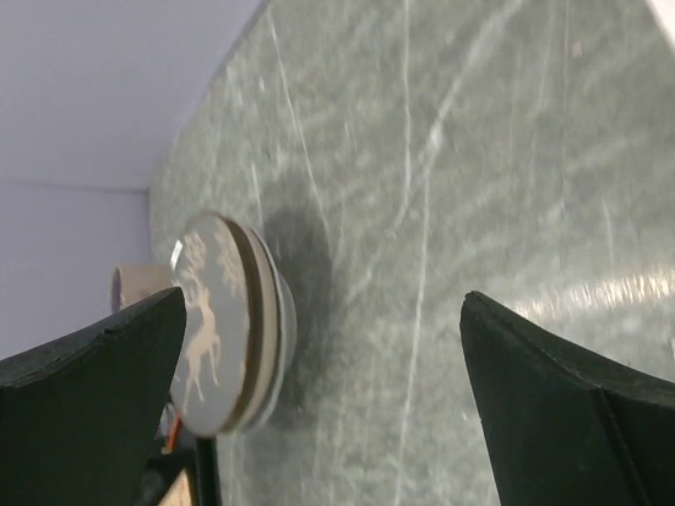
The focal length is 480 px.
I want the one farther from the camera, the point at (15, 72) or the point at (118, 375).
The point at (15, 72)
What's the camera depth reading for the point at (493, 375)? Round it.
12 centimeters
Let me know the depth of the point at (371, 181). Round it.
38 centimeters
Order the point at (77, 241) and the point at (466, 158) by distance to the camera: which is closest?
The point at (466, 158)
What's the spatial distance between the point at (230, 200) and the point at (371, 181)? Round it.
28 centimeters
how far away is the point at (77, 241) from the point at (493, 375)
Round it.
94 centimeters
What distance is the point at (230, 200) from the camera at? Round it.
61 centimeters
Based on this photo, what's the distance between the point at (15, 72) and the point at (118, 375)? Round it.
68 centimeters
